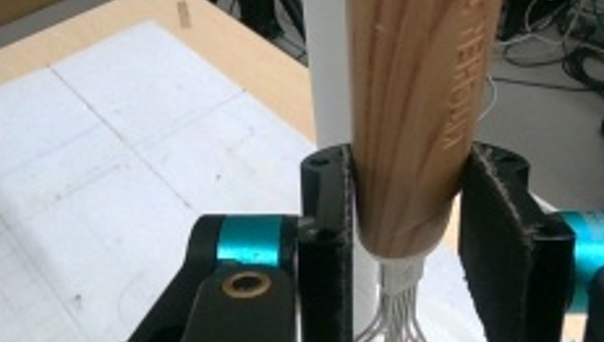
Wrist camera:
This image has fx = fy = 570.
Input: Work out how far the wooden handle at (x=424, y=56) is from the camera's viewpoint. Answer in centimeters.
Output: 8.3 cm.
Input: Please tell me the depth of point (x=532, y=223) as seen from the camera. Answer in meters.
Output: 0.075 m.
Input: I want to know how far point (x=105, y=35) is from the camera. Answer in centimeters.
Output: 72.4 cm.
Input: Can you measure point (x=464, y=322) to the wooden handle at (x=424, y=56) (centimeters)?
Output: 36.3 cm.
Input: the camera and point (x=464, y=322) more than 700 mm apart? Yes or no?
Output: No.
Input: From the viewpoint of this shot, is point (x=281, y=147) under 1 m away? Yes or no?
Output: Yes.
